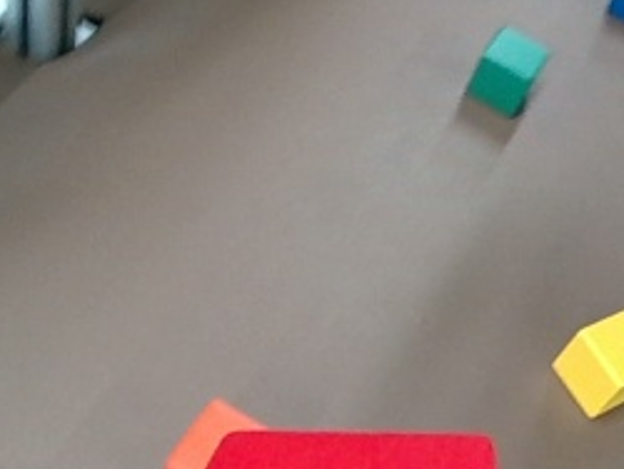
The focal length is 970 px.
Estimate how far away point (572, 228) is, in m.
0.798
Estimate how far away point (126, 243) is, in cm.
65.9
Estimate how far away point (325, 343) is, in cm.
65.9
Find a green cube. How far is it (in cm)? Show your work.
Pixel: (512, 63)
Edge pixels: (491, 106), (525, 36)
Apparent size = √((525 − 491)² + (106 − 36)²) = 78 px
True size ≈ 6.7 cm
Distance = focal length × true size ÷ apparent size = 970 × 6.7 ÷ 78 = 83.3 cm
